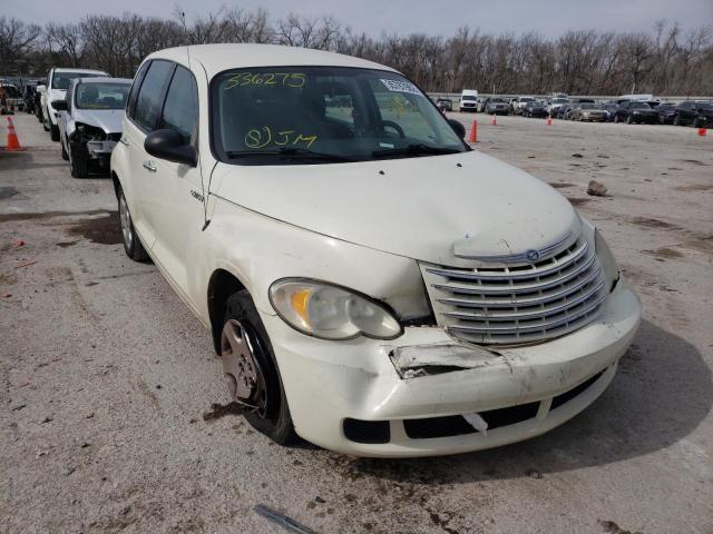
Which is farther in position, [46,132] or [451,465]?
[46,132]

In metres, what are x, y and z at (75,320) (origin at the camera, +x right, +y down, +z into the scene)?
(-2.03, 0.39, 4.01)

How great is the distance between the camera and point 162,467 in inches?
98.1

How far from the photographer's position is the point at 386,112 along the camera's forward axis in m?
3.75

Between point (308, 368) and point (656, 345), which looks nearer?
point (308, 368)

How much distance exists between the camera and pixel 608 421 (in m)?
2.87

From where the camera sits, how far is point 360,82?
3.77 meters

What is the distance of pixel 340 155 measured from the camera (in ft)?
10.2

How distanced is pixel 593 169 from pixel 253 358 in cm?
1189

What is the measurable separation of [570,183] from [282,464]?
9432 millimetres

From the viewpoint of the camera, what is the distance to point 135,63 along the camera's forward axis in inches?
3140

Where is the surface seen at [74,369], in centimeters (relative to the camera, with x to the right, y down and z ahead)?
(-169, 62, 333)

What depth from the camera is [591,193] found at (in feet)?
30.2

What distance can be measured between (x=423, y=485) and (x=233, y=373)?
1051 millimetres

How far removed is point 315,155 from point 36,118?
1038 inches

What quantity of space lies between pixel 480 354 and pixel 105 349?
2.55m

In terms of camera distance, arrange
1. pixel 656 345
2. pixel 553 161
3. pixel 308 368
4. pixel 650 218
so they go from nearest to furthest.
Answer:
1. pixel 308 368
2. pixel 656 345
3. pixel 650 218
4. pixel 553 161

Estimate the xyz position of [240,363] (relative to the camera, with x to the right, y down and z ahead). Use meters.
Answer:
(-0.56, 0.46, 2.68)

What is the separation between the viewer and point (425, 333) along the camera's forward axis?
223 cm

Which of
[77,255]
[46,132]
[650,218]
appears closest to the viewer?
[77,255]

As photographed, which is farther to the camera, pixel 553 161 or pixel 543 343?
pixel 553 161

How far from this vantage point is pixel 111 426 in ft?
9.14

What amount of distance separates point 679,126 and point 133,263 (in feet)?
119
